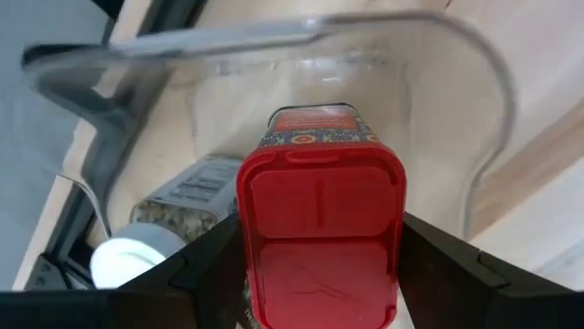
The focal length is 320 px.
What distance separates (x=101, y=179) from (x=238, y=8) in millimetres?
170

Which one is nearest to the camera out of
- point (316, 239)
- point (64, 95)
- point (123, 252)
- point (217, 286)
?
point (217, 286)

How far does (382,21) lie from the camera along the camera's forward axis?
0.174 m

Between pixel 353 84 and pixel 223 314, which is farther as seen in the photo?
pixel 353 84

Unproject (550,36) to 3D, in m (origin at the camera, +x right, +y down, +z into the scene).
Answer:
(0.131, -0.065, 0.160)

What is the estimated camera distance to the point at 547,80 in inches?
6.57

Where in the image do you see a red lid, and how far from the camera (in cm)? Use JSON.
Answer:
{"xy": [320, 227], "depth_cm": 8.9}

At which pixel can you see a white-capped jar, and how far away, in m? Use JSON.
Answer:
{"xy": [126, 258], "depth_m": 0.125}

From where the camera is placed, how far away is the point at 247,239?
92 millimetres

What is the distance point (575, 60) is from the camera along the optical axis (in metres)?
0.161

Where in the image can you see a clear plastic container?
(473, 108)

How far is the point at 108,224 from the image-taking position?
27.4 cm

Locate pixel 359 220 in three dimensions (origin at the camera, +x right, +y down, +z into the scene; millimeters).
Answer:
(19, 15, 87)

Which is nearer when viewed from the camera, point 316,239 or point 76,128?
point 316,239

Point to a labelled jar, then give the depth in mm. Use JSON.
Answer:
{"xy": [189, 191], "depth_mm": 161}

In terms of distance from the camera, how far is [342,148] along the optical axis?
81 millimetres

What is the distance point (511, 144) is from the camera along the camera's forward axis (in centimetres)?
18.1

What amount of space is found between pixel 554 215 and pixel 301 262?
18.3 cm

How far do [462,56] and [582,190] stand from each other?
4.17 inches

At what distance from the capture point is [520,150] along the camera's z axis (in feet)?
0.595

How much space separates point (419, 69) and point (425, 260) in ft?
0.432
